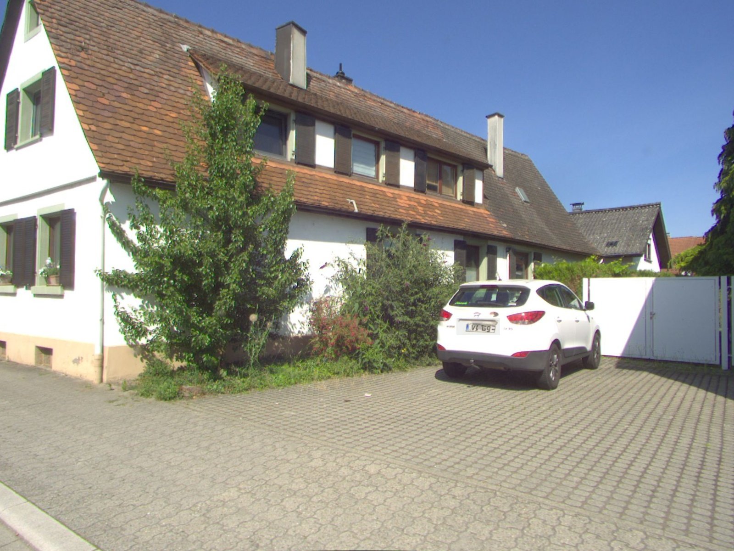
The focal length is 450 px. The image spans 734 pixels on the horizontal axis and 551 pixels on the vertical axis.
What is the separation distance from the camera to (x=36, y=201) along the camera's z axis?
8622 mm

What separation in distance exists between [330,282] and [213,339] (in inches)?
127

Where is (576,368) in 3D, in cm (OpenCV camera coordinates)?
(423, 181, 912)

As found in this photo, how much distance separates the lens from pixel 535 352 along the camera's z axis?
6438 millimetres

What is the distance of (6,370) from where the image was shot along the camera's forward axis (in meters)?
7.91

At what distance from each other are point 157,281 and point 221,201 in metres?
1.52

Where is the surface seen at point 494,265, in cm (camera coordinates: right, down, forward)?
(384, -29, 1367)

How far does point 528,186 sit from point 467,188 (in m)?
6.18

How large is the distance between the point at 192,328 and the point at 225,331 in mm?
565

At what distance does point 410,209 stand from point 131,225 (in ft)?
22.1

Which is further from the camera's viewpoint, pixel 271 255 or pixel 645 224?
pixel 645 224

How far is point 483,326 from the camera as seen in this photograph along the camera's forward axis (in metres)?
6.89

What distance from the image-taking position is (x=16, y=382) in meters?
6.90

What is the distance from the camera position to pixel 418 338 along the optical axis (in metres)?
9.10

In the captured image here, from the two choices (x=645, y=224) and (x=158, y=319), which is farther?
(x=645, y=224)

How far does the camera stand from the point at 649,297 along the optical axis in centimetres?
1033

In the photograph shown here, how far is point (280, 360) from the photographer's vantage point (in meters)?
8.52

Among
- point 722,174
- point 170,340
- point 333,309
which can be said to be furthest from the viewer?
point 722,174

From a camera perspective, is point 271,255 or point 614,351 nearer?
point 271,255

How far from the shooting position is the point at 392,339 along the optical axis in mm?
8814

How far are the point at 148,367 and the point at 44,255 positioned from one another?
3.53m

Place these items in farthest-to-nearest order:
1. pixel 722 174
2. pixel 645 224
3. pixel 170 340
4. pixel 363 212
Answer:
pixel 645 224
pixel 722 174
pixel 363 212
pixel 170 340

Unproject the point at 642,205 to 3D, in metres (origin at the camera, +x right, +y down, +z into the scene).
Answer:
(14.87, -3.66, 24.68)
